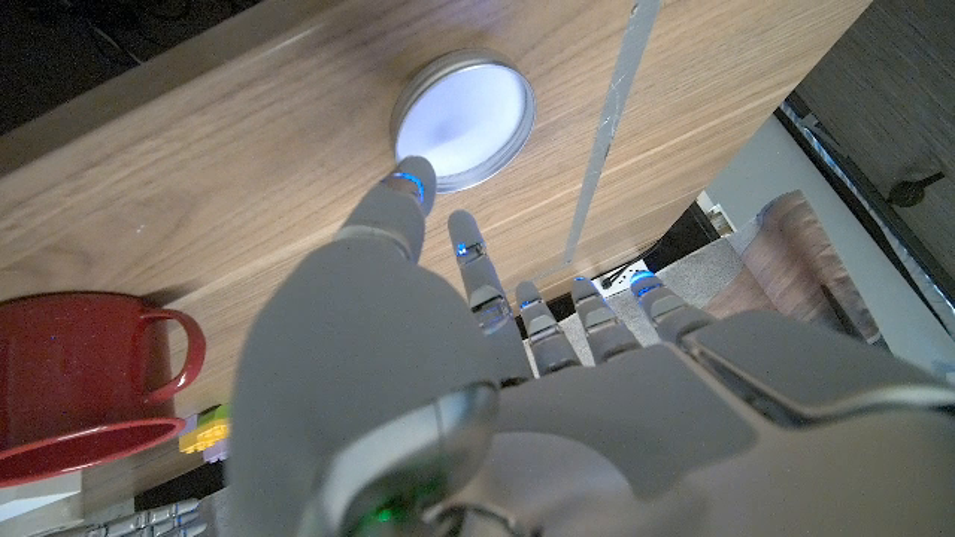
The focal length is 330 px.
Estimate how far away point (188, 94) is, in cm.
13.0
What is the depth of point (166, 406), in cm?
20.7
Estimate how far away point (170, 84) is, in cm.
12.8
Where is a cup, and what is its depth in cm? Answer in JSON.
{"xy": [87, 388], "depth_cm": 17.7}
